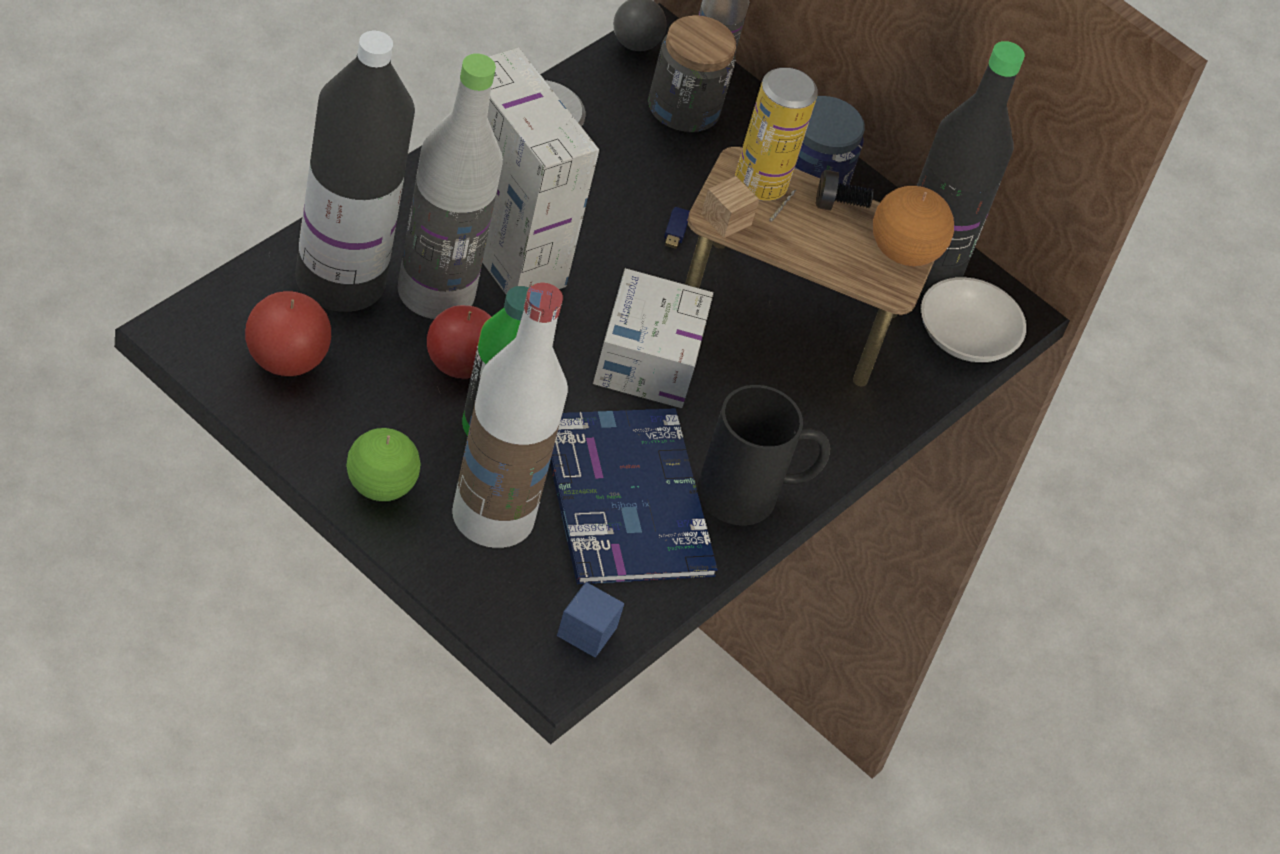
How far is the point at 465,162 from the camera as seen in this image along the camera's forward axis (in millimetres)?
2562

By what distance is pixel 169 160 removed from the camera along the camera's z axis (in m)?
3.976

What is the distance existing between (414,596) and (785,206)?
0.545 m

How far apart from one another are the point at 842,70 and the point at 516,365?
2.282 ft

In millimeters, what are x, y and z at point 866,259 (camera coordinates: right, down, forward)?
(217, -160, 2695)

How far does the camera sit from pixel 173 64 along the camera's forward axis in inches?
161.36

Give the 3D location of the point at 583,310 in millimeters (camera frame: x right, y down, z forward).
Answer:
(-55, -114, 2755)

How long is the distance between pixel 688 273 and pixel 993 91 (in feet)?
1.118

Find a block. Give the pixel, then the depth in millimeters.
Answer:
(590,619), 2471 millimeters

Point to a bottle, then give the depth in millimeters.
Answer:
(355, 180), 2560 millimeters

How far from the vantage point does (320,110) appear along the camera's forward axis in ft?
8.310

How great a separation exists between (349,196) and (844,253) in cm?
47.9

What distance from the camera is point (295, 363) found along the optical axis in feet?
8.509

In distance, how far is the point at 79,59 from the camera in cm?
407.0

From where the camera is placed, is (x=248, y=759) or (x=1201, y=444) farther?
(x=1201, y=444)

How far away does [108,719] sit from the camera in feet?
11.086

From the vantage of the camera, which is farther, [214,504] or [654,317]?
[214,504]

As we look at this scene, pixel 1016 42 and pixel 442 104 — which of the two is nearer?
pixel 1016 42

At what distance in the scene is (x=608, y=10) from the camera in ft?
14.254
